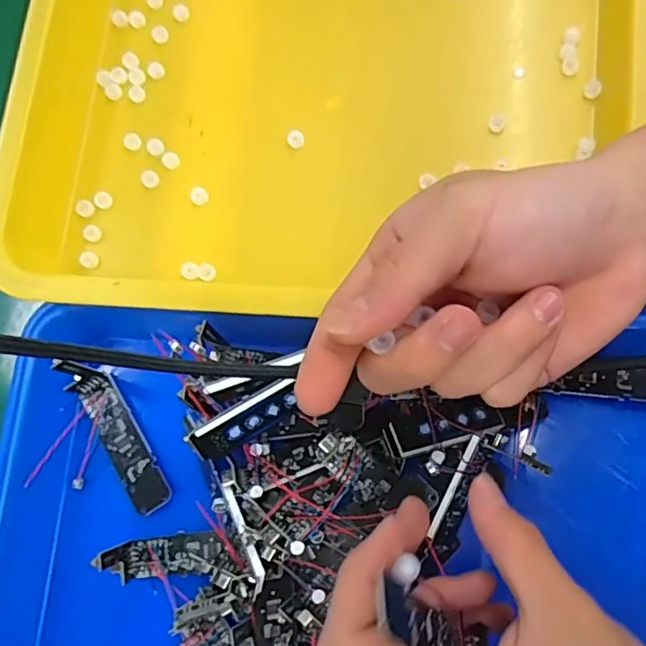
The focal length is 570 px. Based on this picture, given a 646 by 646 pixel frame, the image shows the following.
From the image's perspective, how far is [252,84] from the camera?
355 millimetres

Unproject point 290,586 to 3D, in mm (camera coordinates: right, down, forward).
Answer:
(-14, 120, 248)

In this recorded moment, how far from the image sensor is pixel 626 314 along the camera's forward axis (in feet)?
0.631

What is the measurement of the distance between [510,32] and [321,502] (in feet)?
0.889

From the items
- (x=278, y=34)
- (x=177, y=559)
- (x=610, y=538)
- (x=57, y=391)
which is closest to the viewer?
(x=610, y=538)

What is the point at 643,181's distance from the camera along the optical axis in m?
0.191

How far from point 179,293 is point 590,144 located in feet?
0.720

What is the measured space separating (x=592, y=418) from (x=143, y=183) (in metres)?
0.271

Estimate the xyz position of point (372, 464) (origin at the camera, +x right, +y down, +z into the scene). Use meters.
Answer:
(0.023, 0.065, 0.251)

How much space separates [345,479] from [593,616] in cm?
12.3

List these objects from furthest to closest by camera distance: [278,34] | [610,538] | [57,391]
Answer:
1. [278,34]
2. [57,391]
3. [610,538]

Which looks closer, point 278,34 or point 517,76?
point 517,76

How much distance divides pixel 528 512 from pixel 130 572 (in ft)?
0.611

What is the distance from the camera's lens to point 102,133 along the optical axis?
1.216ft

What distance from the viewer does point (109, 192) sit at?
35.8cm

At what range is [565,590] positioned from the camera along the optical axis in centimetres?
15.7

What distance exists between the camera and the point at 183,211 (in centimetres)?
34.3

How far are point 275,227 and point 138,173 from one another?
85 mm

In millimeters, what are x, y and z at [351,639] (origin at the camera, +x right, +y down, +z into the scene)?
(8, 90, 151)

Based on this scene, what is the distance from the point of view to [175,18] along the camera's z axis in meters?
0.382

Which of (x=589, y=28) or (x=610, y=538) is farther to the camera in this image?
(x=589, y=28)

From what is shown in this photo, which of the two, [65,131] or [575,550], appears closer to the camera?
[575,550]

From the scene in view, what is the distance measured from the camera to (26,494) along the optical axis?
298 mm
